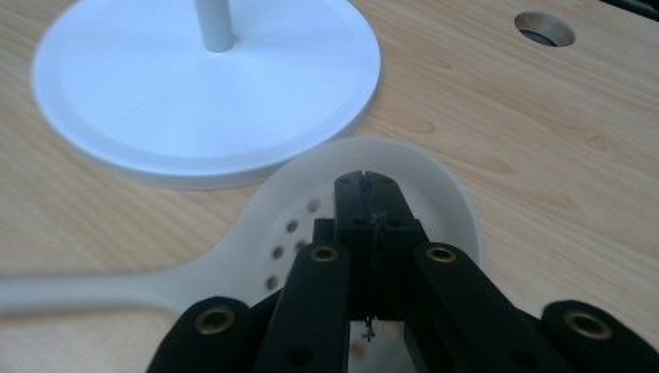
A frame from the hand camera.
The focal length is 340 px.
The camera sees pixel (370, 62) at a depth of 8.7 inches.
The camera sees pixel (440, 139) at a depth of 8.0 inches.
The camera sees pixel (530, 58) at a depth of 10.1 inches.
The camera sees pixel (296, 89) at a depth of 8.0 inches.
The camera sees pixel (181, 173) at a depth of 6.4 inches.
